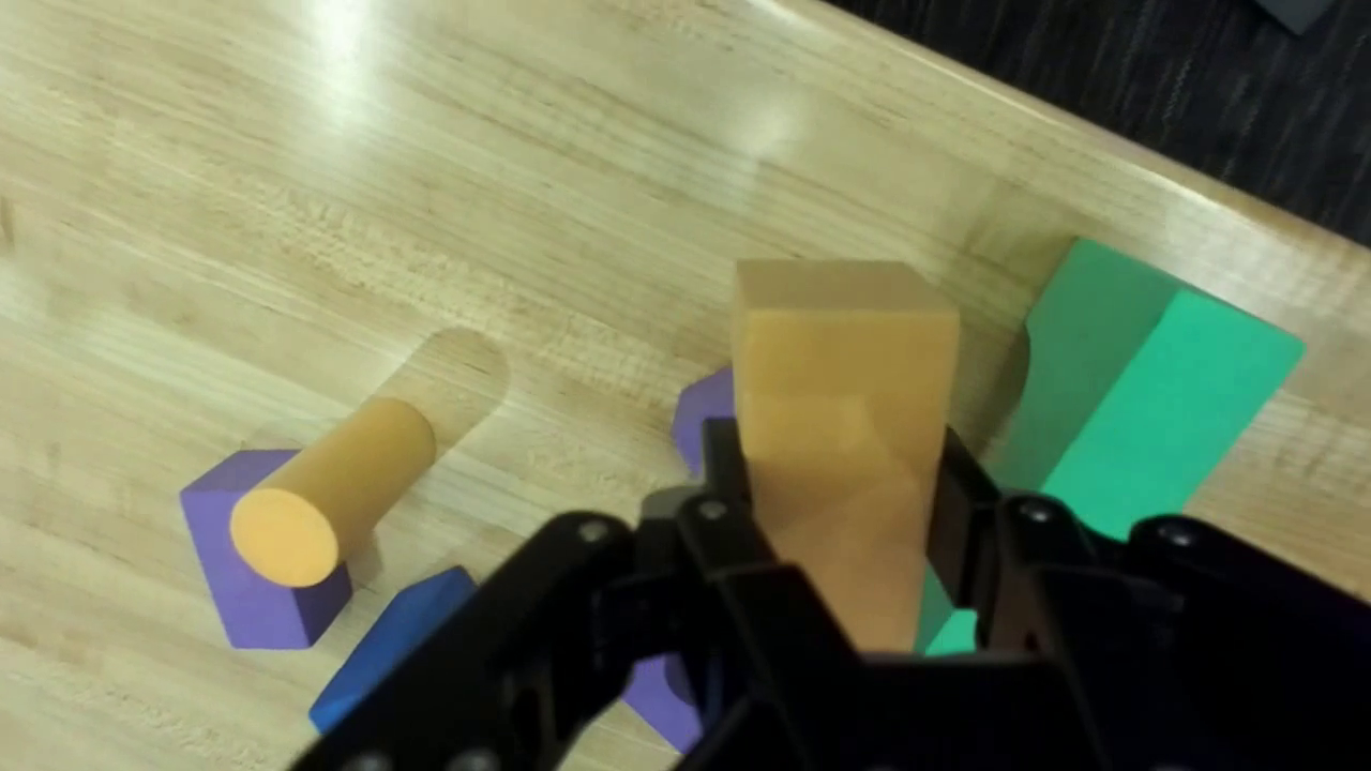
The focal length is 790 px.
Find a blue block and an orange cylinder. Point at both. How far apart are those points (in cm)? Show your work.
Blue block: pixel (425, 601), depth ≈ 33.2 cm
Orange cylinder: pixel (306, 515), depth ≈ 25.7 cm
Gap in the image plane ≈ 5.1 cm
Depth gap = 33.2 - 25.7 = 7.5 cm
Total distance = sqrt(gap in the image plane^2 + depth gap^2) = sqrt(5.1^2 + 7.5^2) = 9.1 cm
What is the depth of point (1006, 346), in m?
0.284
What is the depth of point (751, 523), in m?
0.123
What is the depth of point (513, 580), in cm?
10.5
